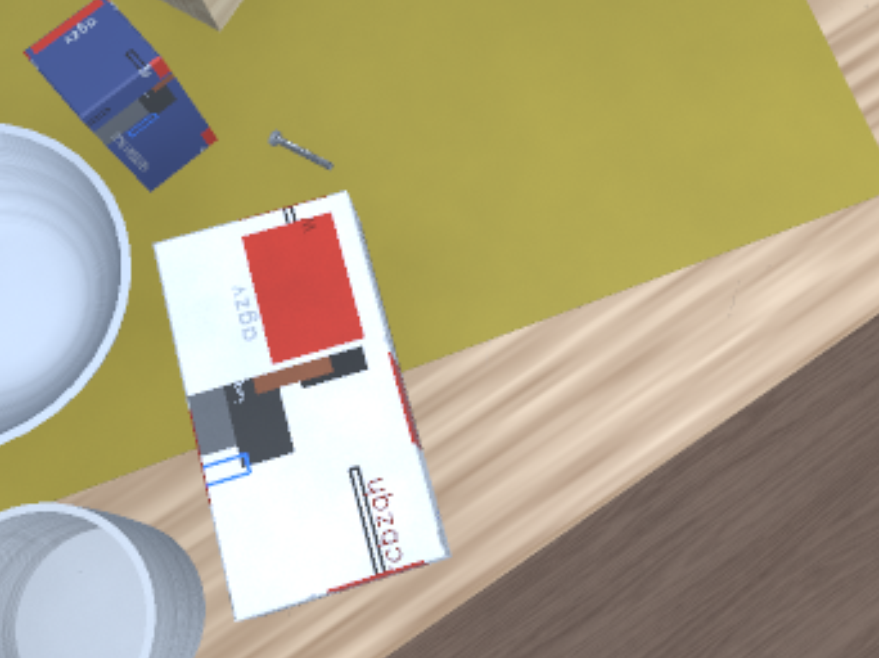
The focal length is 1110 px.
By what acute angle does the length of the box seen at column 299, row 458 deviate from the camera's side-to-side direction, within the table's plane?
74 degrees.
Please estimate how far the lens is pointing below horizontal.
77 degrees.
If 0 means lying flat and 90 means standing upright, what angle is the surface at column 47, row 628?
0 degrees.
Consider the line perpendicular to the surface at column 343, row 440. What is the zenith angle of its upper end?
0 degrees.
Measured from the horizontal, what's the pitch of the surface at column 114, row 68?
1 degree.
